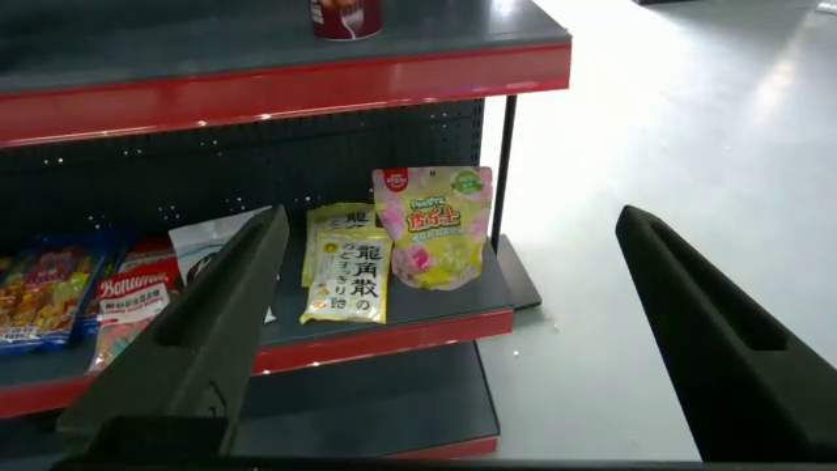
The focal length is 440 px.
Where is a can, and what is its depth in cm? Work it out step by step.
Pixel: (349, 26)
Edges: (313, 20), (381, 20)
Size in the image = 381 − 313 = 68 px
Physical size ≈ 5.9 cm
Depth = focal length × physical size / size in the image = 440 × 5.9 / 68 = 38.2 cm
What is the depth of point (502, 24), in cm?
40.2
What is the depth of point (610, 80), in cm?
226.2
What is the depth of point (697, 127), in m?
1.99
